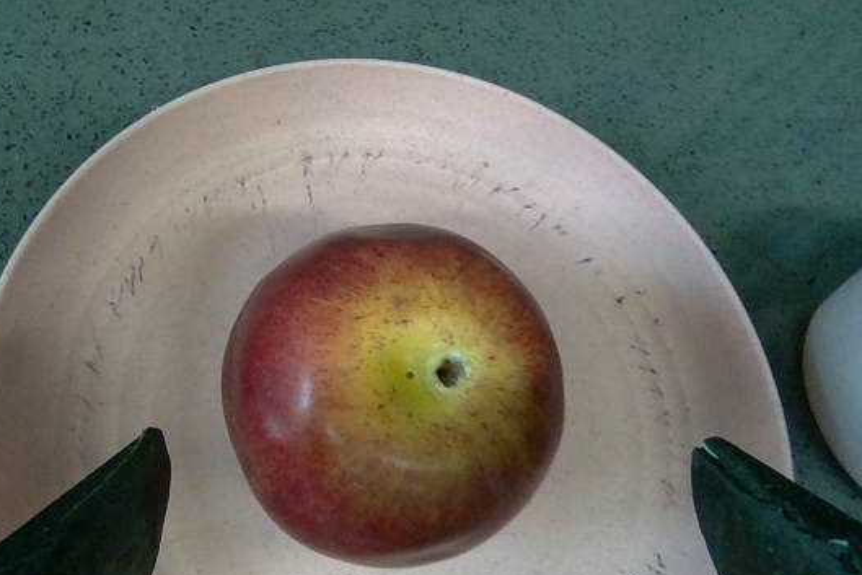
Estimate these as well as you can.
Q1. Width of the apple at [393, 404] please.
A1. 7.1 cm.

Q2. What distance separates the apple at [393, 404] from the camera?
A2. 12.1 cm.

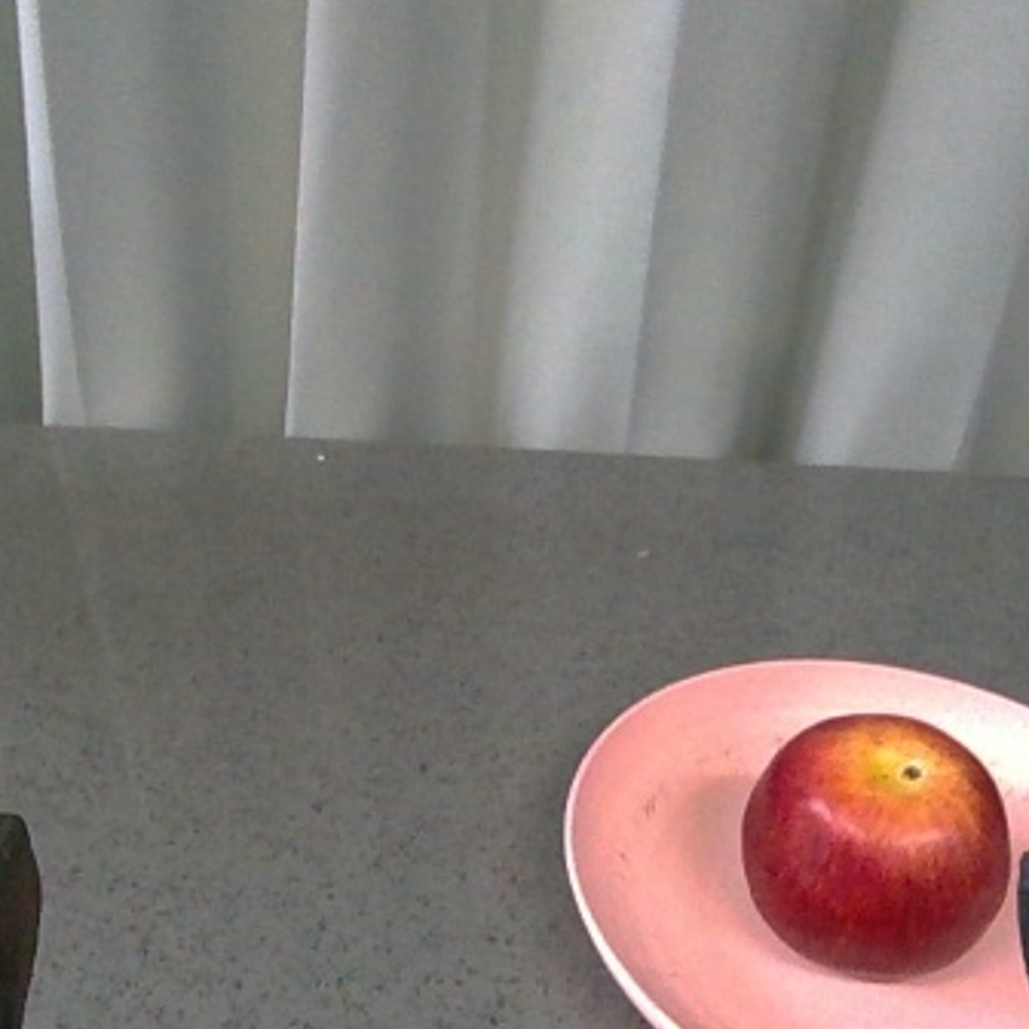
Q3. What distance separates the apple at [874, 825] from the camera?
A3. 35.8 cm.

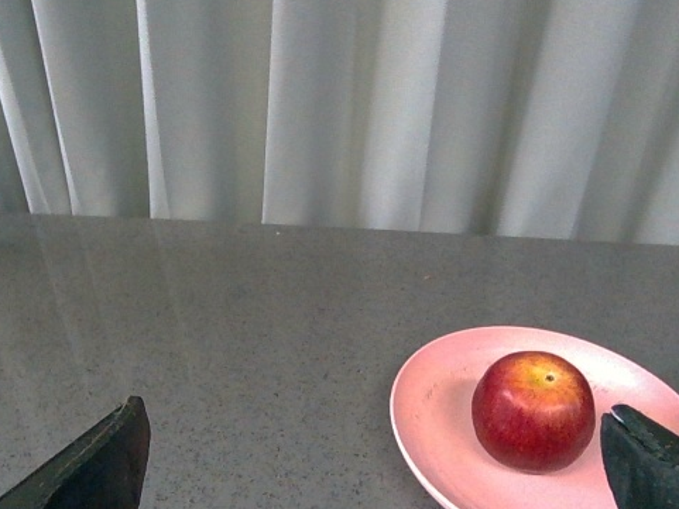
Q4. What distance separates the apple at [534, 403] from the camera?
A4. 35.8 cm.

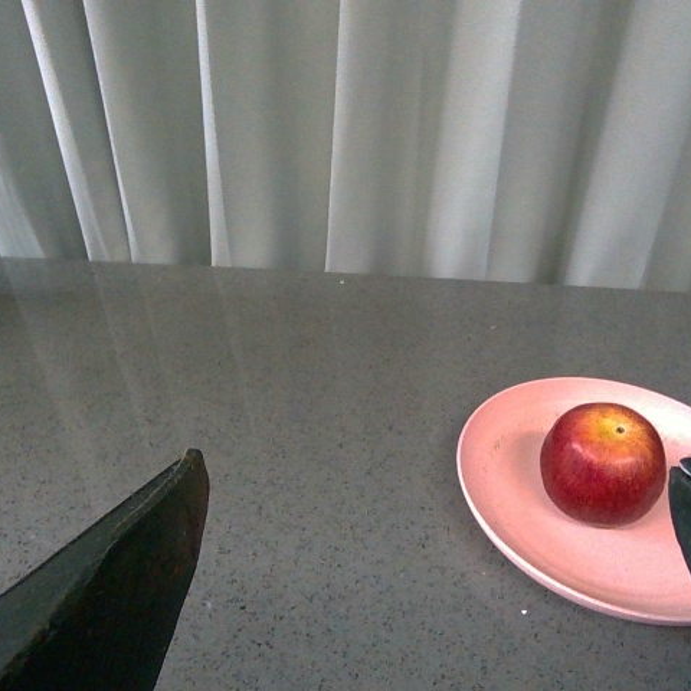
Q5. What distance separates the apple at [603, 459] from the camera?
A5. 35.7 cm.

